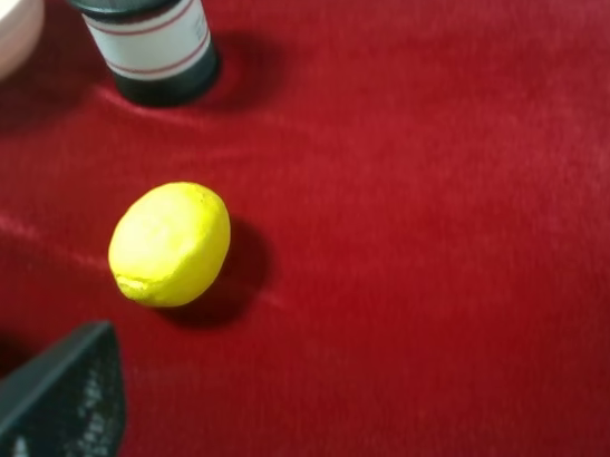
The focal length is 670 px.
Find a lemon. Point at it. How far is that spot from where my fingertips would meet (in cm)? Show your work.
Where the fingertips would meet: pixel (380, 366), depth ≈ 12.0 cm
Lemon: pixel (170, 244), depth ≈ 37.9 cm
Ahead = object depth - fingertip depth = 37.9 - 12.0 = 25.9 cm
Right of the fingertips ≈ -10.8 cm
Down from the fingertips ≈ -0.2 cm
Straight-line distance = sqrt(ahead^2 + right^2 + down^2) = sqrt(25.9^2 + (-10.8)^2 + (-0.2)^2) = 28.1 cm
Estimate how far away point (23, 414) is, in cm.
8.8
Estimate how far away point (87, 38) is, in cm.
55.7
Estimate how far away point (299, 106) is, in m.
0.498
